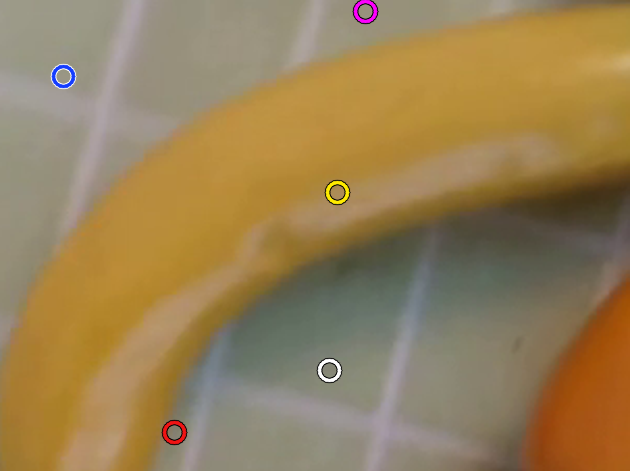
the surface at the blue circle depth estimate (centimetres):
30.5
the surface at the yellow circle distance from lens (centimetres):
24.0
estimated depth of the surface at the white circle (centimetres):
28.0
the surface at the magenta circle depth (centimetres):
28.9
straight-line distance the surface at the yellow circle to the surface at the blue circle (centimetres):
9.4
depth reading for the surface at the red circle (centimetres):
28.7
